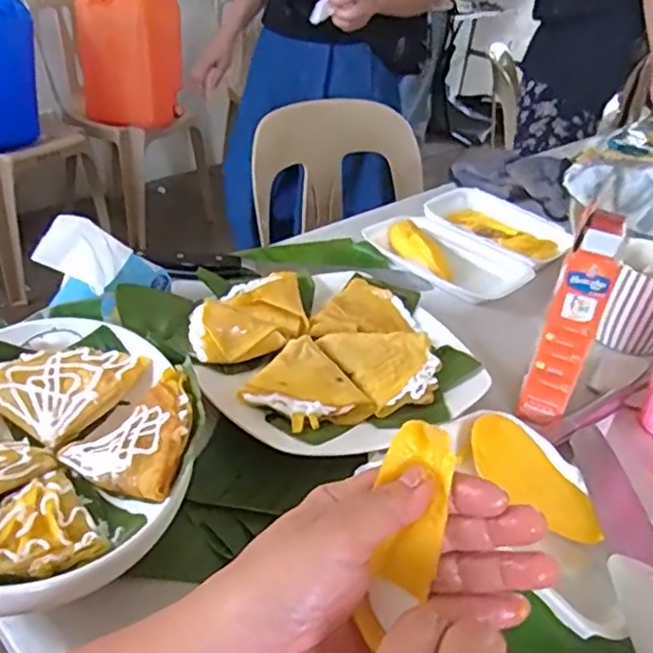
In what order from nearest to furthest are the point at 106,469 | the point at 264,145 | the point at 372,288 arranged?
the point at 106,469, the point at 372,288, the point at 264,145

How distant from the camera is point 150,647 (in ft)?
0.879

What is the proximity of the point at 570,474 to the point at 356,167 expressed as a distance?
94.8cm

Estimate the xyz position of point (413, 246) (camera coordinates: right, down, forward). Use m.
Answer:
(0.099, -0.092, 0.768)

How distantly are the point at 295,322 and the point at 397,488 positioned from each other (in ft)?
1.030

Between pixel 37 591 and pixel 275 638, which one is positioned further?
pixel 37 591

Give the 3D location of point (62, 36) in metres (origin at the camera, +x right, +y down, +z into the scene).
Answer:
(-0.873, -0.961, 2.215)

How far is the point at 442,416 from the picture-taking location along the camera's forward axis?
51.3 centimetres

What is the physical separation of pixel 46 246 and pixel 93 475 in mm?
216

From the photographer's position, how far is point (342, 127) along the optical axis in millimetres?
1157

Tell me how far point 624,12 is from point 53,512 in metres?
1.349

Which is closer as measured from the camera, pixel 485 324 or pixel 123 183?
pixel 485 324

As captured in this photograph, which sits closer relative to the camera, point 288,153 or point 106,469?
point 106,469

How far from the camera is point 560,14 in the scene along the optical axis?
1.349 m

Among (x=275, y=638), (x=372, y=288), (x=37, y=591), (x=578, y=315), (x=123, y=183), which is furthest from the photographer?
(x=123, y=183)

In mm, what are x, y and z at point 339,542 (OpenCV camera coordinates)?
(5, 87, 268)

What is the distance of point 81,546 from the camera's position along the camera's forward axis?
37.1 centimetres

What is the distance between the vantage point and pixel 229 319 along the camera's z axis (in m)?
0.580

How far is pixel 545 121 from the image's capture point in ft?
4.496

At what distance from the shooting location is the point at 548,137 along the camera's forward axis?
137.6cm

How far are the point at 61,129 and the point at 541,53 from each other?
137.8 cm

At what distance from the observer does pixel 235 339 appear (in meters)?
0.559

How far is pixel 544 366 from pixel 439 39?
2.267 meters
